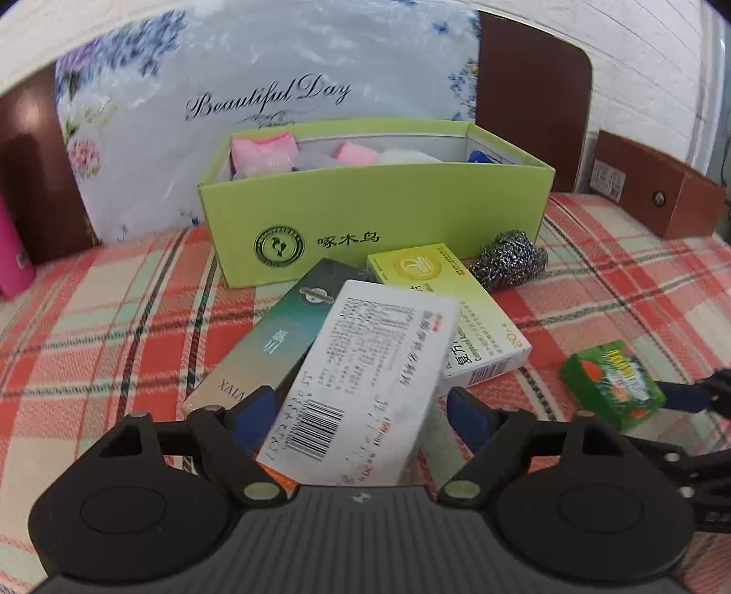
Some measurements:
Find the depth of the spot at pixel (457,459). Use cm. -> about 16 cm
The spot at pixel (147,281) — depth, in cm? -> about 26 cm
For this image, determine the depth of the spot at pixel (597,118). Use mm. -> about 397 mm
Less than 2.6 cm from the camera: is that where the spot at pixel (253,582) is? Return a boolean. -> false
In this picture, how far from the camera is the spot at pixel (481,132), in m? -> about 0.33 m
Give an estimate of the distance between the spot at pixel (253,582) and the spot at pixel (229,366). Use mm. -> about 148 mm
